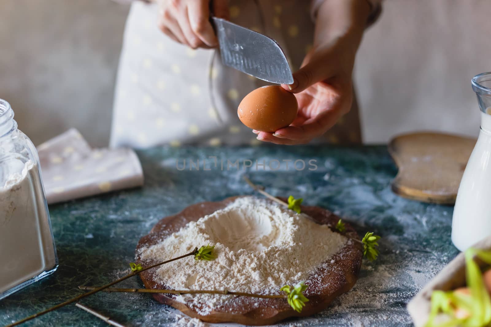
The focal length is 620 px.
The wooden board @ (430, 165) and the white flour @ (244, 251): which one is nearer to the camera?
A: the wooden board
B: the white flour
B
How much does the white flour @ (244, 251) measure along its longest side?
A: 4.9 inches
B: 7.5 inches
B
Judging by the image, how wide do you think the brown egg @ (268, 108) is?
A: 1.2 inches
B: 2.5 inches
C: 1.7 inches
C
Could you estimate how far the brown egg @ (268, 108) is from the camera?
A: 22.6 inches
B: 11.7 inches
A
